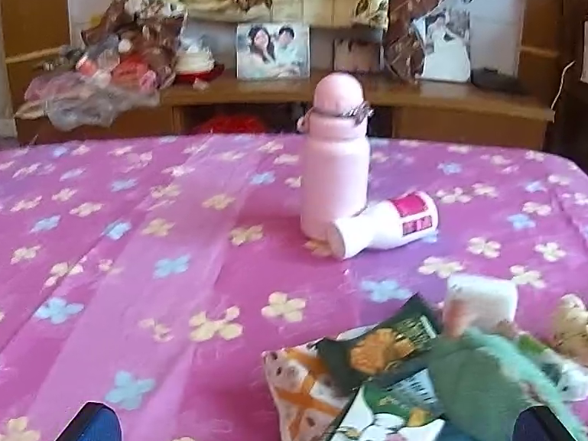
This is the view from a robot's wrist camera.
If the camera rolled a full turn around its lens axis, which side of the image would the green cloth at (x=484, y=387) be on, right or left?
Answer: Right
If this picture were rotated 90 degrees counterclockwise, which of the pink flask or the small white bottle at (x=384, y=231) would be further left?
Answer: The pink flask
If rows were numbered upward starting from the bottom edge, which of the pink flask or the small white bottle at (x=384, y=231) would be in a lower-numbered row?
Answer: The small white bottle
